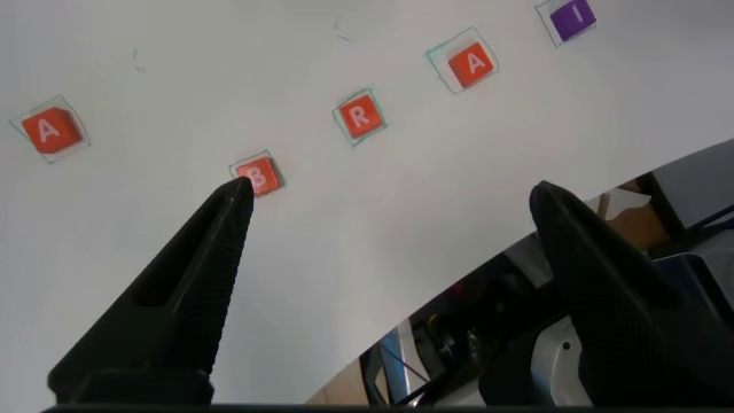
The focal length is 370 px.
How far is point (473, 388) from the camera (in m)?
0.350
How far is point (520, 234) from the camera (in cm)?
37.1
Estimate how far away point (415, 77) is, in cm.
35.5
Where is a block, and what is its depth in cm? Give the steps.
Pixel: (470, 63)
Opposite edges: (456, 75), (485, 55)
Apparent size = √((485 - 456)² + (75 - 55)²) = 35 px
True size ≈ 3.3 cm
Depth = focal length · true size / apparent size = 370 · 3.3 / 35 = 34.9 cm
